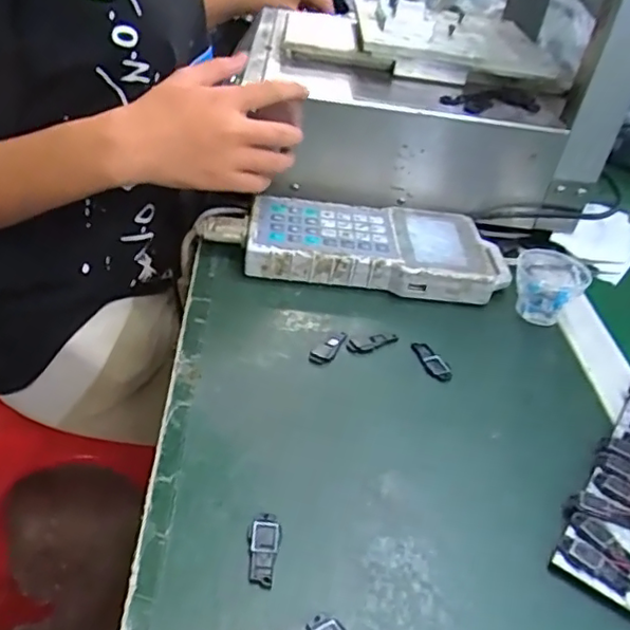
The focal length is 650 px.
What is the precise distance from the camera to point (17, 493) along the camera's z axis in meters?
1.126

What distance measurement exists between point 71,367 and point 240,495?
0.366 meters

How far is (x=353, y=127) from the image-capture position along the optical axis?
0.561m

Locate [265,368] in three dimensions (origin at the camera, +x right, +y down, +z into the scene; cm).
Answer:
(-3.3, 3.6, 43.9)

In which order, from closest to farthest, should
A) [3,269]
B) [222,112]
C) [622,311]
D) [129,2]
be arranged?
[222,112] < [129,2] < [3,269] < [622,311]

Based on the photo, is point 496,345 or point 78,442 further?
point 78,442

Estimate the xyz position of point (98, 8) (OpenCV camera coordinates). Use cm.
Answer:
(-17.6, -24.9, 52.6)

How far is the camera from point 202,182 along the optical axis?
20.43 inches

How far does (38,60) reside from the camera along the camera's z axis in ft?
1.634

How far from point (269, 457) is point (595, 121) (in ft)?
1.310

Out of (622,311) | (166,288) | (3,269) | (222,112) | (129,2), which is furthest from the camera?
(622,311)

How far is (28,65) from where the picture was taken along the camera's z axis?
0.499 m

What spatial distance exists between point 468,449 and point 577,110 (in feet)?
1.057

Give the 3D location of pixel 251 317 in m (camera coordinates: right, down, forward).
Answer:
(-0.047, 0.002, 0.477)

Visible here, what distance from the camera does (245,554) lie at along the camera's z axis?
1.076 feet

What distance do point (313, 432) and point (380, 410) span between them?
51 millimetres

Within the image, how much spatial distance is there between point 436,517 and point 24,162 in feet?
1.289

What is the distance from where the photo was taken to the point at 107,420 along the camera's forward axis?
0.708 metres

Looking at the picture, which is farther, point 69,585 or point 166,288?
point 69,585

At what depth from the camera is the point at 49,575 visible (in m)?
1.065

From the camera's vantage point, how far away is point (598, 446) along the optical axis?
1.345 ft

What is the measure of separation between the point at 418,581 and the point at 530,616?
0.189 ft

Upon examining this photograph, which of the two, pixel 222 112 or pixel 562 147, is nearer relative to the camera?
pixel 222 112
